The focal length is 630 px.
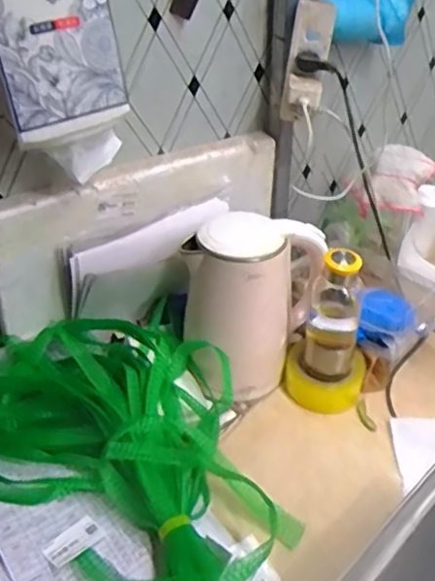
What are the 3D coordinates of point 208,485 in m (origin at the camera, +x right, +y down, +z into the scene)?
(-0.008, 0.230, 0.798)

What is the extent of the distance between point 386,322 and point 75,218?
461 millimetres

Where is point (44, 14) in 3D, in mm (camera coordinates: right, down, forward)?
(-174, -276, 609)

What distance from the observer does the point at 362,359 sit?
0.920m

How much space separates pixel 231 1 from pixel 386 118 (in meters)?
0.449

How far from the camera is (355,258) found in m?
0.792

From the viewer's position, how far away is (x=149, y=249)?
0.880m

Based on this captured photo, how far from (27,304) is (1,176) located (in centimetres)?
18.6

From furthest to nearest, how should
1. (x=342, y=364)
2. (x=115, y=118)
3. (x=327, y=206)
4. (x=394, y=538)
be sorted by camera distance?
(x=327, y=206), (x=342, y=364), (x=115, y=118), (x=394, y=538)

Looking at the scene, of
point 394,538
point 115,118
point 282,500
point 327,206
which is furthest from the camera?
point 327,206

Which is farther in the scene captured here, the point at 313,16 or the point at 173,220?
the point at 173,220

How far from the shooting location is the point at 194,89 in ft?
2.869

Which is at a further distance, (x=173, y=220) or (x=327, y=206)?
(x=327, y=206)

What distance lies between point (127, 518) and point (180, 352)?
7.88 inches

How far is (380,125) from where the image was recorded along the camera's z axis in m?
1.149

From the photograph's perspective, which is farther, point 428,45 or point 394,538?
point 428,45

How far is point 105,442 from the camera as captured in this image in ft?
2.606

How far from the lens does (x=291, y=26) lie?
0.840m

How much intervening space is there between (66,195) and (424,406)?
583mm

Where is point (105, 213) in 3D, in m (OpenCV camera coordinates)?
(-0.151, -0.106, 0.857)

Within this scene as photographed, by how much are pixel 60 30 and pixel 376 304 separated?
0.576 m

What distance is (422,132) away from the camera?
1.234m

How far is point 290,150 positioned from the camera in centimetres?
99.0
